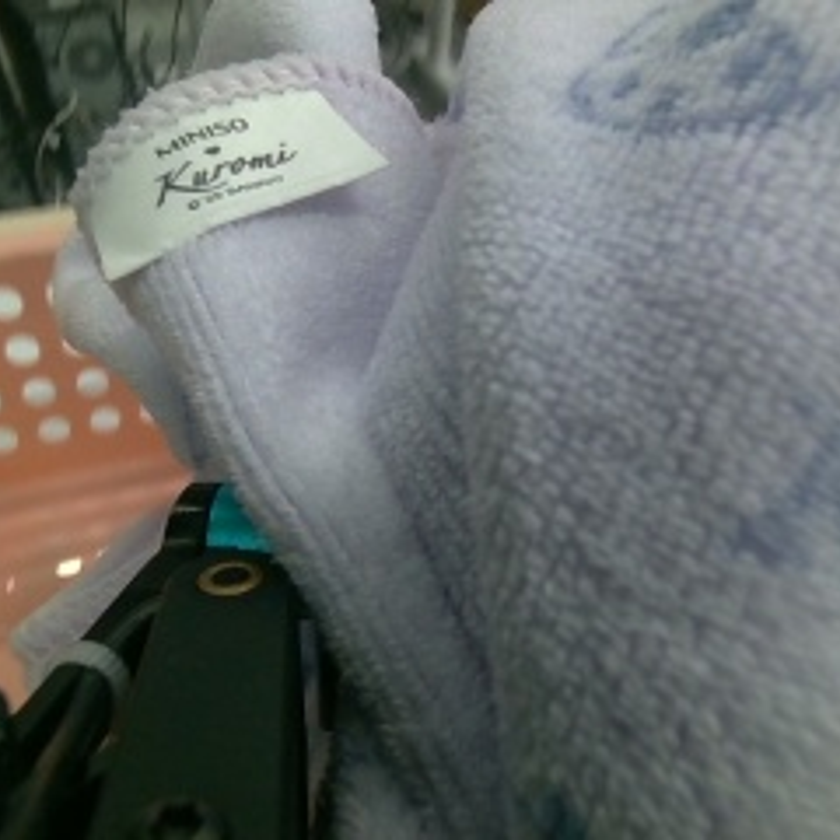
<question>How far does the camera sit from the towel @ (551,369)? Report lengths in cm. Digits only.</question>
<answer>6.1</answer>
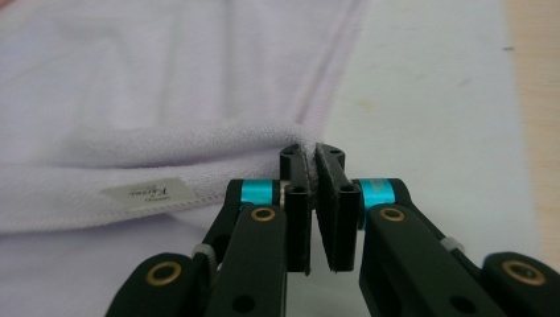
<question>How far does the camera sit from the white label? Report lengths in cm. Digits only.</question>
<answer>12.3</answer>
